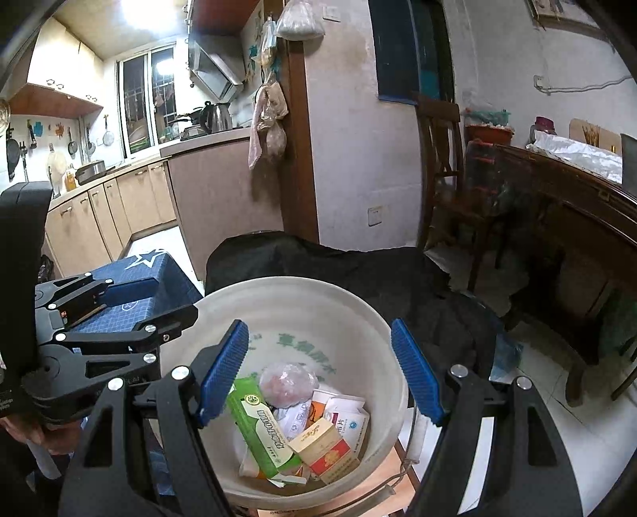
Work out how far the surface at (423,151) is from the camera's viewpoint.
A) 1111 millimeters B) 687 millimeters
A
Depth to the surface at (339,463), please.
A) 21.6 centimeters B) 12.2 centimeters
A
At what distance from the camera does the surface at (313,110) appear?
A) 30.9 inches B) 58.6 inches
A
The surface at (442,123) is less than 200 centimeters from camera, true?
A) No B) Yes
B
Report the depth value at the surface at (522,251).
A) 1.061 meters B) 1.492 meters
A
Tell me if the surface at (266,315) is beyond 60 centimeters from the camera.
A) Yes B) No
B
